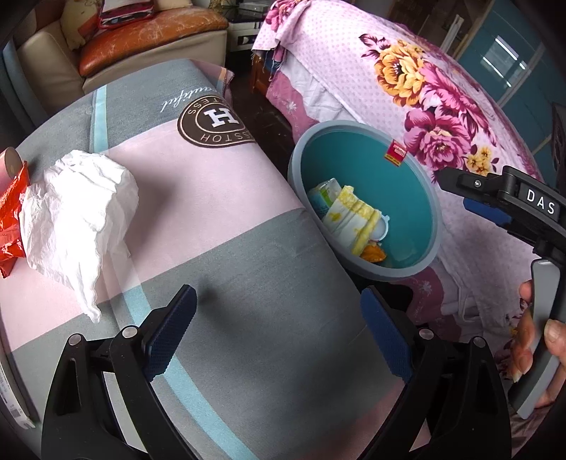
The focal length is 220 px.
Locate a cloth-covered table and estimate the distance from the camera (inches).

(219, 226), 5.4 inches

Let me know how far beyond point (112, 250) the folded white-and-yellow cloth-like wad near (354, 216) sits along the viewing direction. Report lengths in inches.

7.8 inches.

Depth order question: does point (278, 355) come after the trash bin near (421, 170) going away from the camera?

No.

